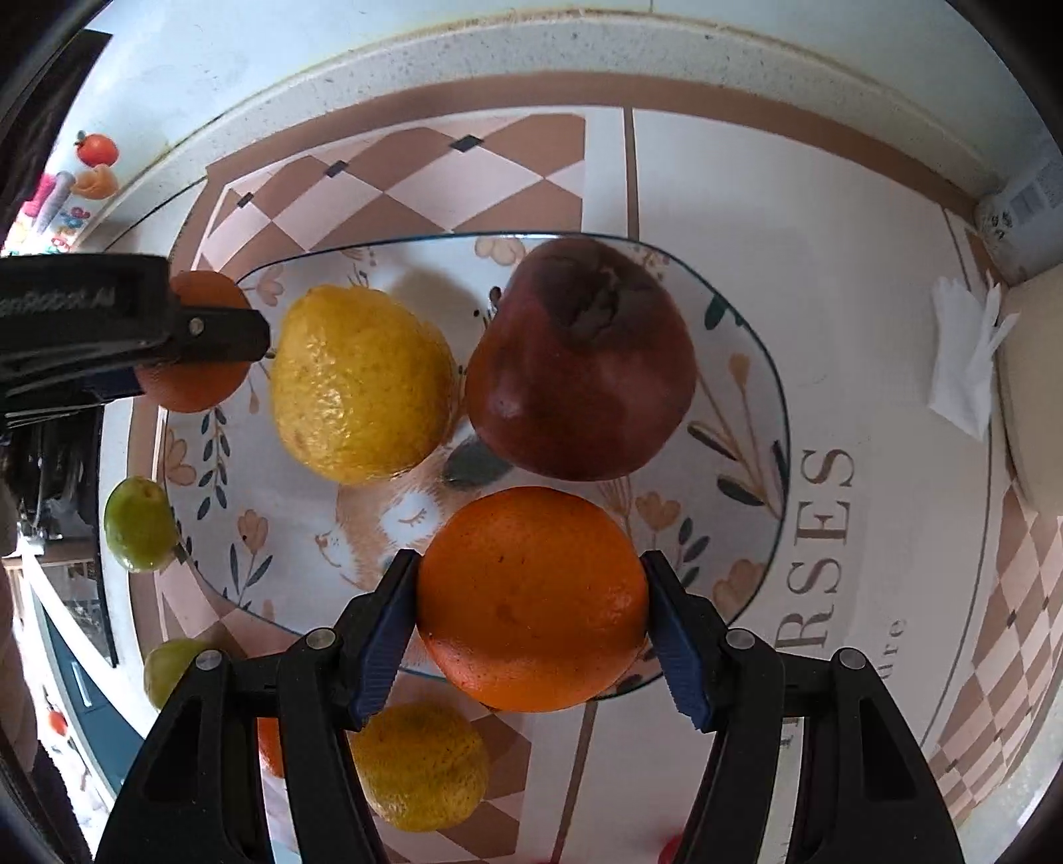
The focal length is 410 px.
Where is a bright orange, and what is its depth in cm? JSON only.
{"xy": [532, 599], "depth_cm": 8.5}
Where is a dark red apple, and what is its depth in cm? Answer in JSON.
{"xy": [582, 363], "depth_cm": 8.5}
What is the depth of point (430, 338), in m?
0.114
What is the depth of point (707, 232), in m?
0.148
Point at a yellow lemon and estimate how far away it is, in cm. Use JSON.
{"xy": [419, 768], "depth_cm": 10.7}
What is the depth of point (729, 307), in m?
0.117
